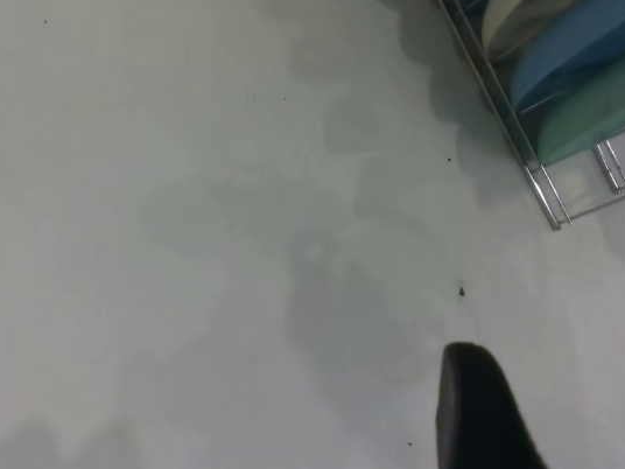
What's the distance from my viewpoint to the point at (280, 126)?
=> 35.0 cm
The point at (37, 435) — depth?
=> 24.7 cm
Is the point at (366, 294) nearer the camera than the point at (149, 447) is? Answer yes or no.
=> No
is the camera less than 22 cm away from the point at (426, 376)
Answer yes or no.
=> No
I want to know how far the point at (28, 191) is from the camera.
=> 26.9 cm
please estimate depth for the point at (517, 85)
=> 41.1 cm
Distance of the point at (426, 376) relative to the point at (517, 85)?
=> 17.5 cm
